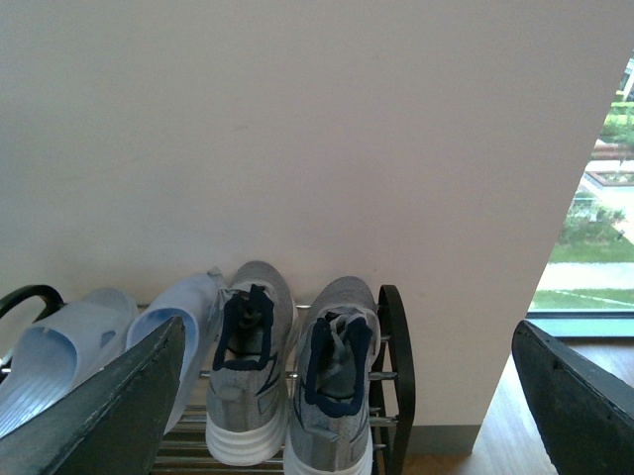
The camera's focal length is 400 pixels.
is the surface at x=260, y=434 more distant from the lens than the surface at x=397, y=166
No
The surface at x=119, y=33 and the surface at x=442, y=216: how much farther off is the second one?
About 114 millimeters
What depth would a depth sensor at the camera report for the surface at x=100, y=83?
About 460 millimeters
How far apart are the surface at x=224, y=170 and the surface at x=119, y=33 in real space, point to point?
About 188 millimeters
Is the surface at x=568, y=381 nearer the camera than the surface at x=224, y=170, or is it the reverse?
The surface at x=568, y=381
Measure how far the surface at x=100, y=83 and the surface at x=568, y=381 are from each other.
About 534 millimeters
